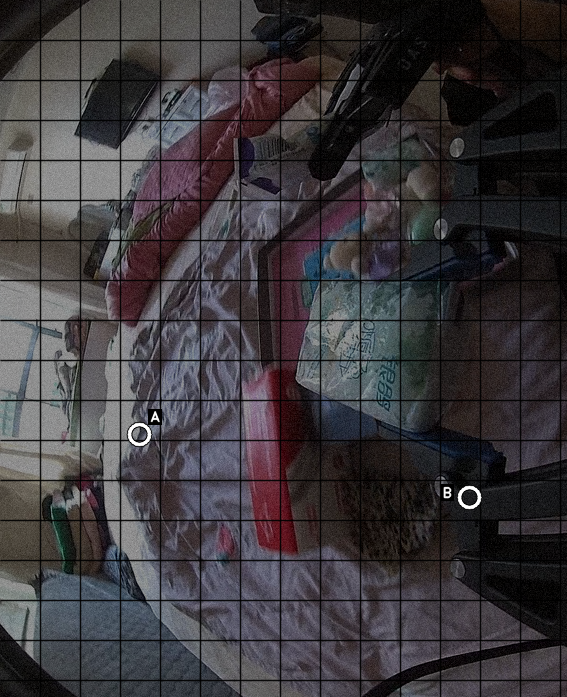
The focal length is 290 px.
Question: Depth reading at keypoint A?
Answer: 0.735 m.

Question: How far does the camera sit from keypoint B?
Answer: 0.057 m.

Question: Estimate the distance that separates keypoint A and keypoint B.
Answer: 0.849 m.

